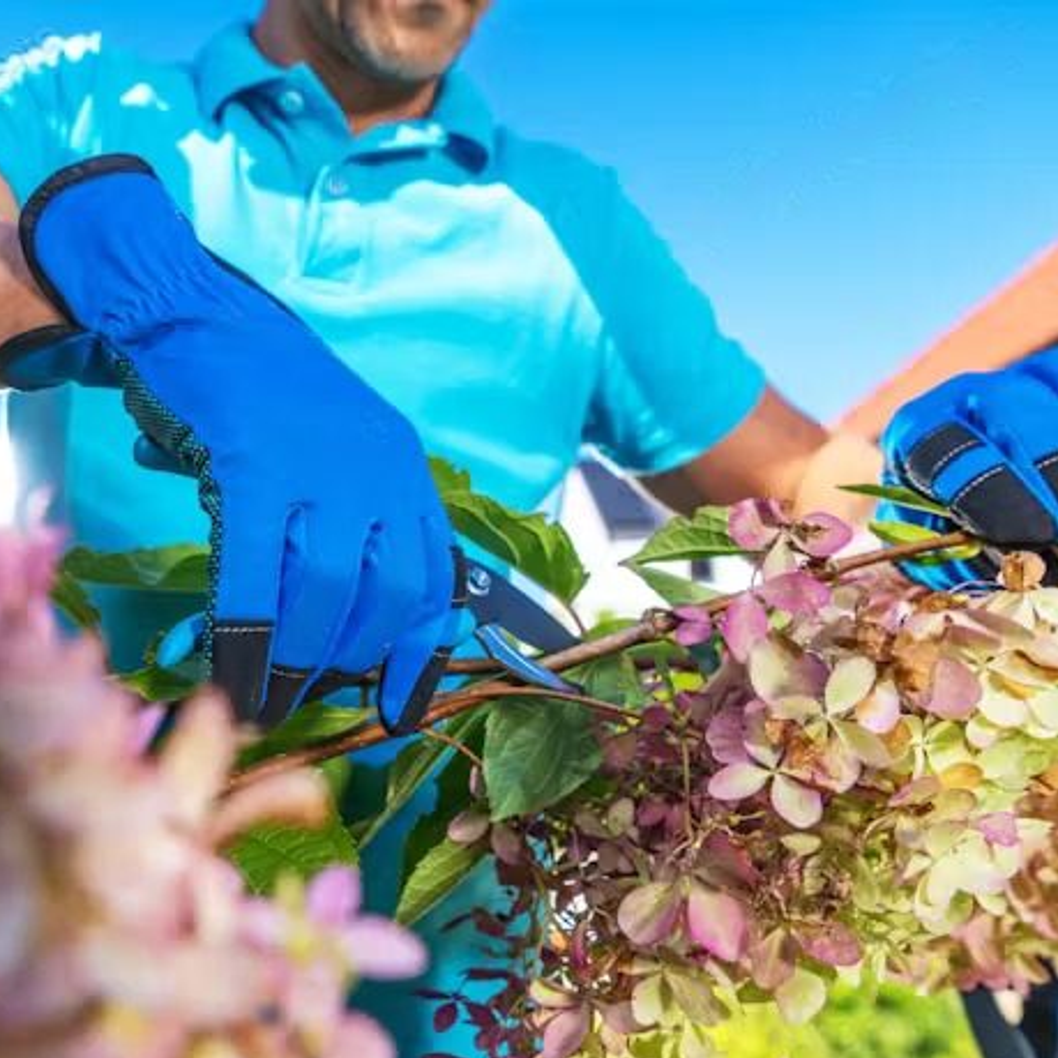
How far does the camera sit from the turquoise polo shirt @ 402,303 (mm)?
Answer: roughly 1158 millimeters
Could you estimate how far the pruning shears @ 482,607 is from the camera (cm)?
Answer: roughly 70.5 centimeters
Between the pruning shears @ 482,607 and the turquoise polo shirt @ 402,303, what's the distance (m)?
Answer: roughly 0.488 meters
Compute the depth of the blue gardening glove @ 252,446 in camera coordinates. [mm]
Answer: roughly 626 millimeters
